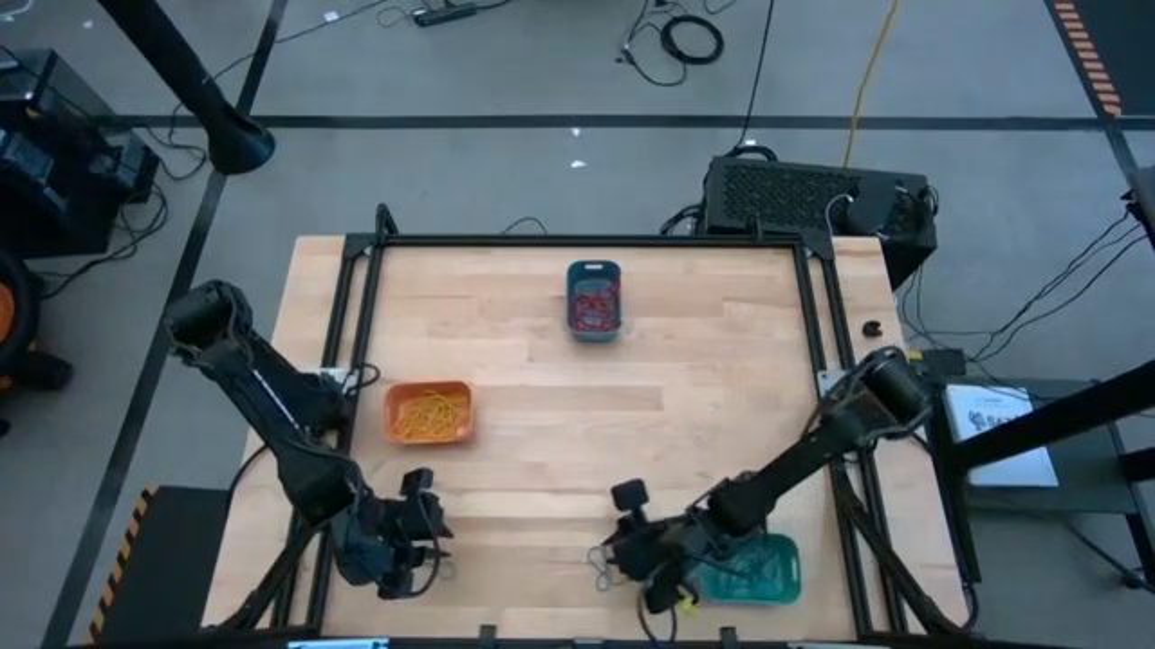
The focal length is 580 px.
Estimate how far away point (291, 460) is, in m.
0.691
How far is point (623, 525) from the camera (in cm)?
85.4
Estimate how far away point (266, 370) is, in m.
0.809
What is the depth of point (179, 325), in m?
0.681
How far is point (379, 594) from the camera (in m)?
0.766
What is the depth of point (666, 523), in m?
0.810
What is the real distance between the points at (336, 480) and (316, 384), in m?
0.245
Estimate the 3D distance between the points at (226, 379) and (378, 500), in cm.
24.9
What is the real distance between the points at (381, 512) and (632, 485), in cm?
35.5
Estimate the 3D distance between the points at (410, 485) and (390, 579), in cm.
13.1
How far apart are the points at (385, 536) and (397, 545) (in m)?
0.029
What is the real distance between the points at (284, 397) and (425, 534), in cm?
31.1
